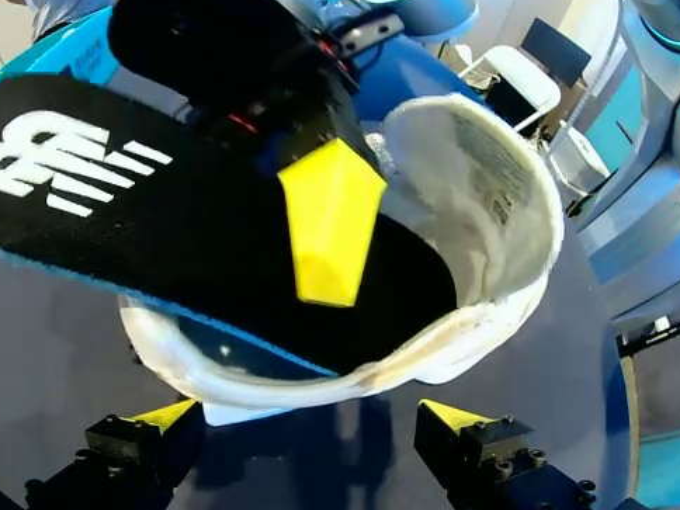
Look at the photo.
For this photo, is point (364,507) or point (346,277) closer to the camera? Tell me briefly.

point (346,277)

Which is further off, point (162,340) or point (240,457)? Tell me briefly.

It would be point (240,457).

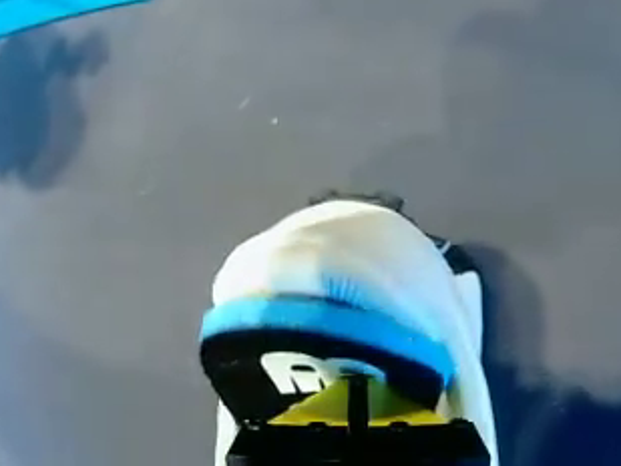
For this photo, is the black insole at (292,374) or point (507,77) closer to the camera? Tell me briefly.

the black insole at (292,374)

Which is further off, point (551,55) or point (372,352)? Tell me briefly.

It would be point (551,55).

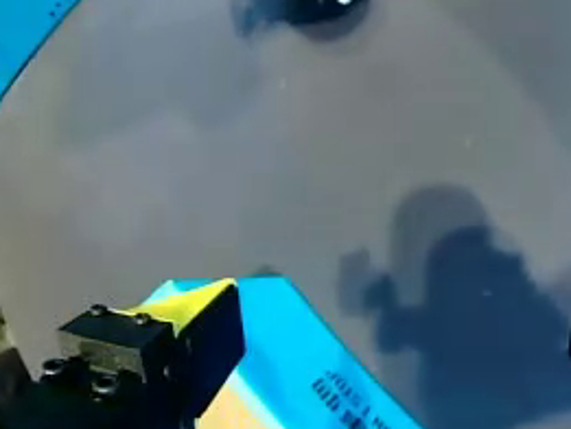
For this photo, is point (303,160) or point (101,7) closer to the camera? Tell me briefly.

point (303,160)

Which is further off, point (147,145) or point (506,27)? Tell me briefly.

It would be point (147,145).

